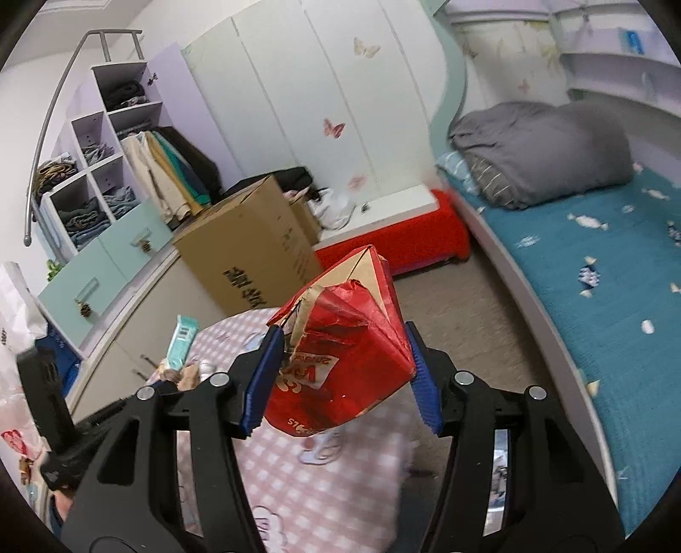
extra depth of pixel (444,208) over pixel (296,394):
4 feet
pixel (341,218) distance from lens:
5 feet
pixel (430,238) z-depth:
4 feet
